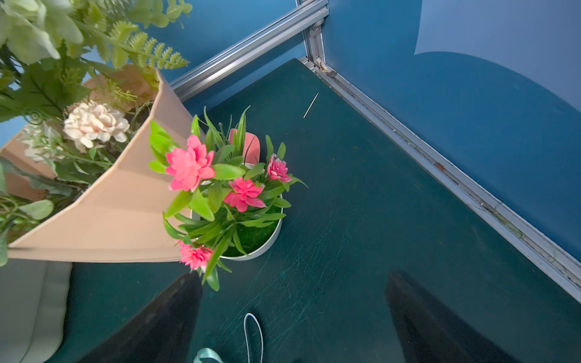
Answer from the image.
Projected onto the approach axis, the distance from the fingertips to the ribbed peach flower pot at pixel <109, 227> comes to 7 cm.
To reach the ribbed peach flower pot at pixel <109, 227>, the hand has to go left.
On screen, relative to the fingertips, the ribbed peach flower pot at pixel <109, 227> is higher.
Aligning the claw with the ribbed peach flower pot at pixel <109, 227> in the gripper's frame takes 16 cm left and 3 cm down.
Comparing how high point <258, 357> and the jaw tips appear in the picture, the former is lower.
